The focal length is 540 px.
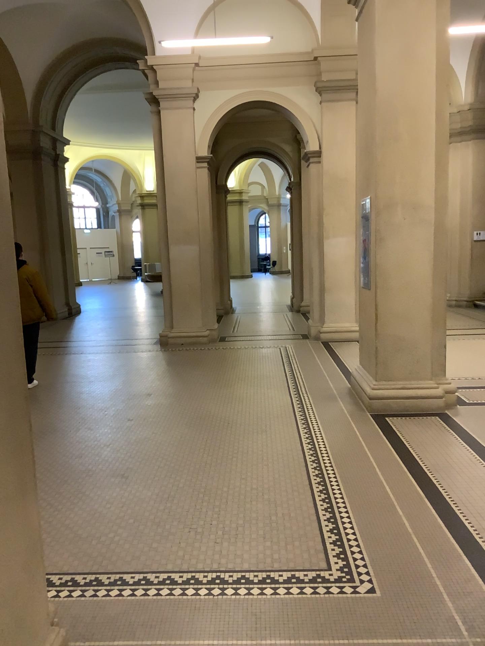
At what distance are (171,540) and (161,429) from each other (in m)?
1.88

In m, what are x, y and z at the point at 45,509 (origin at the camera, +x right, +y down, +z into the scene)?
(-1.24, 1.23, 3.40)

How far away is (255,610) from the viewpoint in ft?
7.91

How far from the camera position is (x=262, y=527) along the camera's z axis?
3113 mm

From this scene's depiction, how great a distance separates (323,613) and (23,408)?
159cm

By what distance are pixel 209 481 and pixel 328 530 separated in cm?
100

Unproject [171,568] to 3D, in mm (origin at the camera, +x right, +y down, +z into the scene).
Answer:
(-356, 1288, 2744)

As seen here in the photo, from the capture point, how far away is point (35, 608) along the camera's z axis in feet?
6.10

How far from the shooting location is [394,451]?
4.13 m

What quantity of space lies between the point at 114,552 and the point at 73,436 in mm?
1962

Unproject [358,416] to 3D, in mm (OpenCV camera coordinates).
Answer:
(1080, 927, 4949)

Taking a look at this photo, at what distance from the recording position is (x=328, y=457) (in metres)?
4.09

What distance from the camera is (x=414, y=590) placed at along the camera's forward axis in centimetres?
250

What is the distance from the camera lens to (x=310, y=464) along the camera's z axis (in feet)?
13.0

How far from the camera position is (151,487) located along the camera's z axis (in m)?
3.69

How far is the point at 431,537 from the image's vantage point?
2.94 meters
